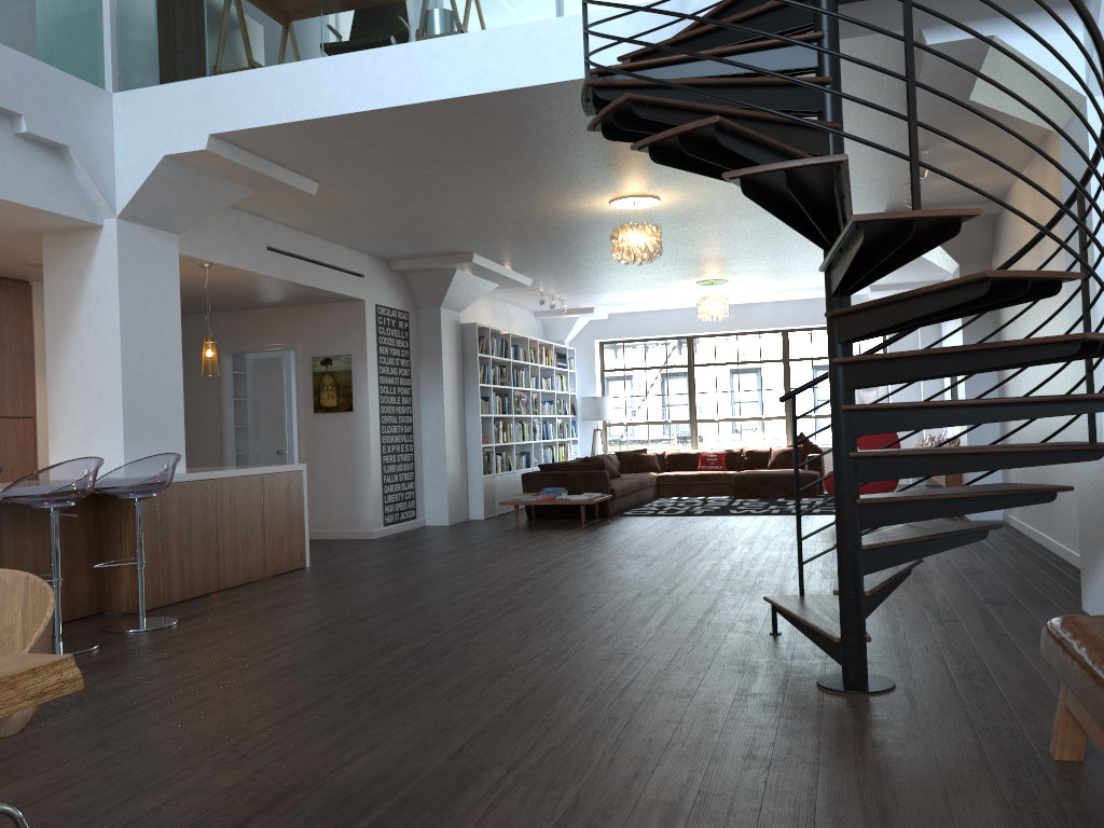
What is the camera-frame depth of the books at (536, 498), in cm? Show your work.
Edges: (520, 497), (556, 497)
Real size parallel to the image plane ≈ 40.4 cm
Size in pixels = 556 − 520 = 36 px
Focal length ≈ 960 px
Depth = focal length × real size ÷ size in pixels = 960 × 40.4 ÷ 36 = 1077.3 cm
